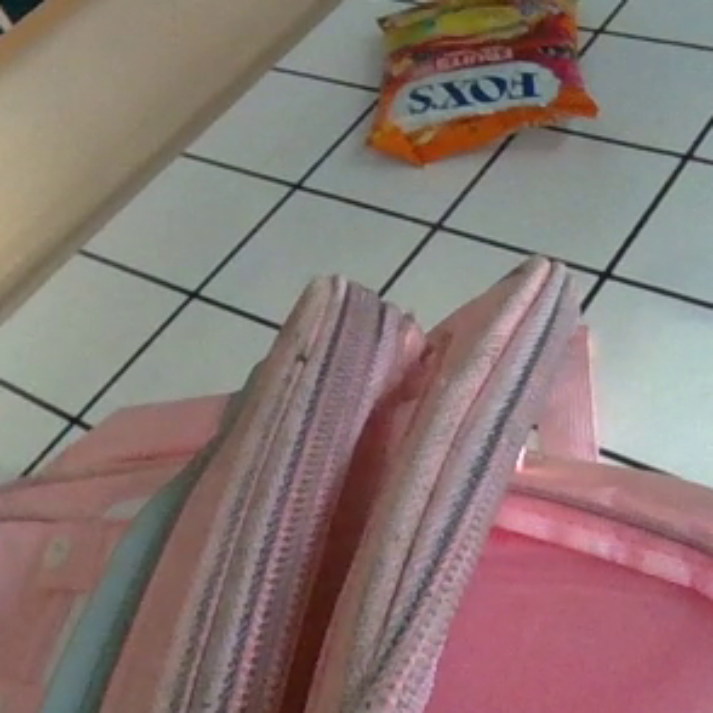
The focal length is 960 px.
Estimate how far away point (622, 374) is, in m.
0.44
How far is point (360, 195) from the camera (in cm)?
56.4
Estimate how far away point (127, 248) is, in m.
0.58
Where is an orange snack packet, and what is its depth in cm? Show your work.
Location: (483, 66)
Edges: (381, 91), (576, 52)
Apparent span = √((576 − 381)² + (91 − 52)²) = 199 px
Real span ≈ 11.6 cm
Depth = focal length × real span / apparent span = 960 × 11.6 / 199 = 56.0 cm
